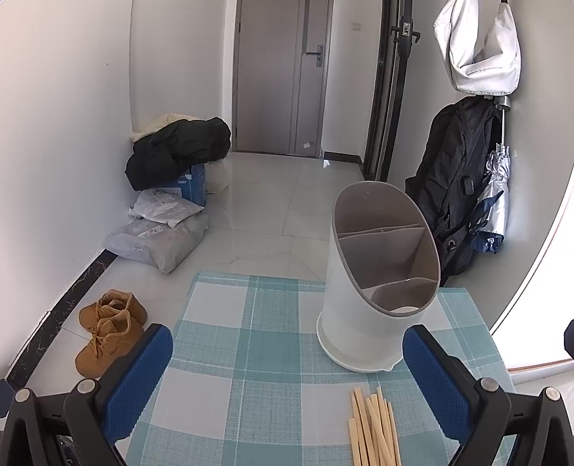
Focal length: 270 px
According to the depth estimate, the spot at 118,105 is 0.909 m from the camera.
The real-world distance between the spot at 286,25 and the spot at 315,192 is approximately 1.587 m.
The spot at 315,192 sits 1.770 m from the camera.
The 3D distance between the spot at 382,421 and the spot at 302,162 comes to 2.280 m.
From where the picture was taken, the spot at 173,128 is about 1.020 m away.
